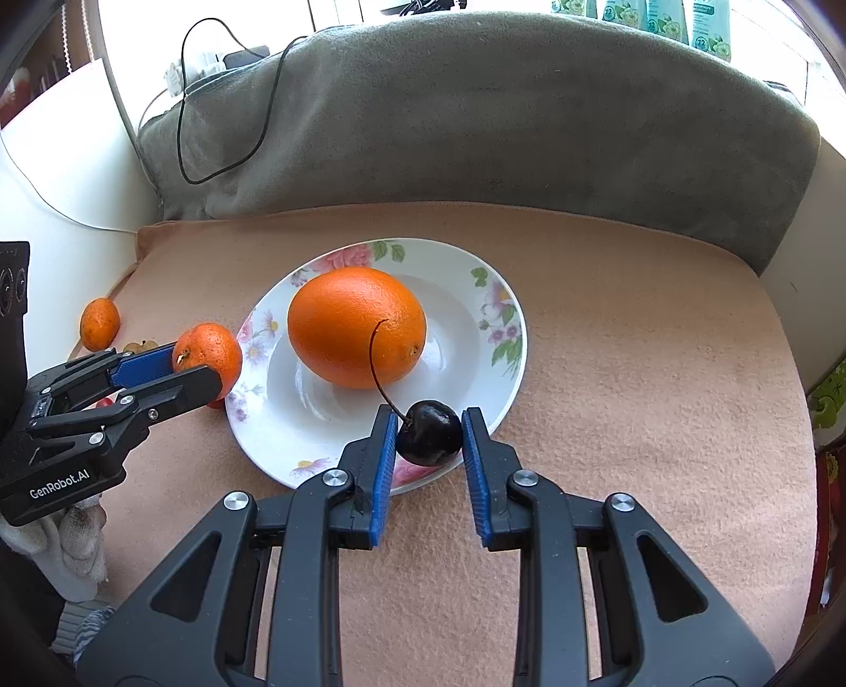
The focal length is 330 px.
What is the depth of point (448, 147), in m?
0.227
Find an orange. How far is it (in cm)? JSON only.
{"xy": [333, 316], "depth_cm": 14.9}
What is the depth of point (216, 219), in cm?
36.1
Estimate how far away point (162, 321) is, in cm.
27.1
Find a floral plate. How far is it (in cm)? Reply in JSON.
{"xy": [292, 420], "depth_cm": 16.9}
